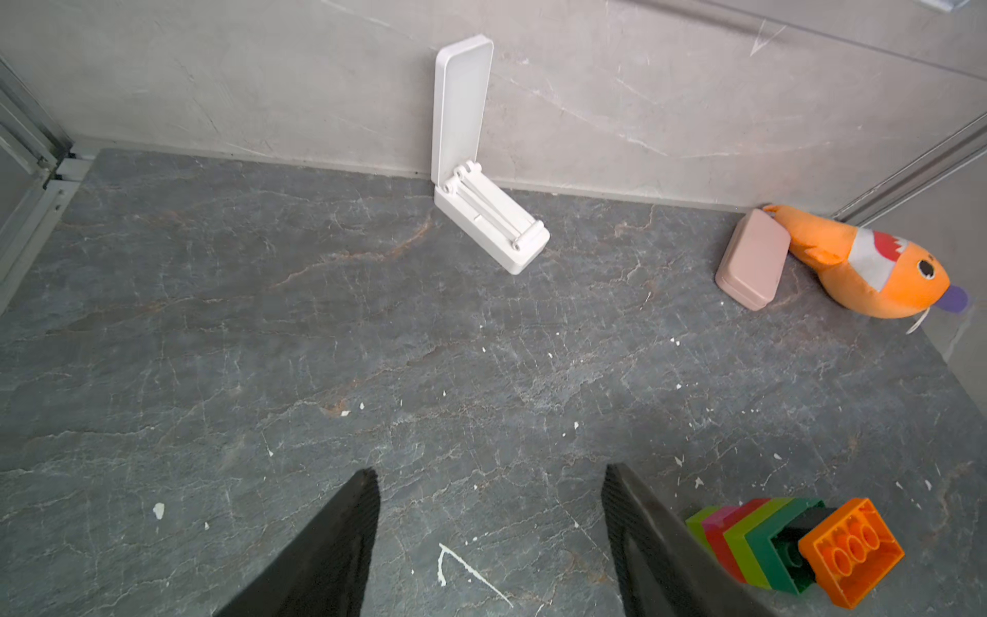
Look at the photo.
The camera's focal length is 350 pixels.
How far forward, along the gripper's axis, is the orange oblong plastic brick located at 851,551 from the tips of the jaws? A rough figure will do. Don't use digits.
Six centimetres
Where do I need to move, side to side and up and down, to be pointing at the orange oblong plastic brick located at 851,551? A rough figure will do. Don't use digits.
Right: twenty-two centimetres, down: fourteen centimetres
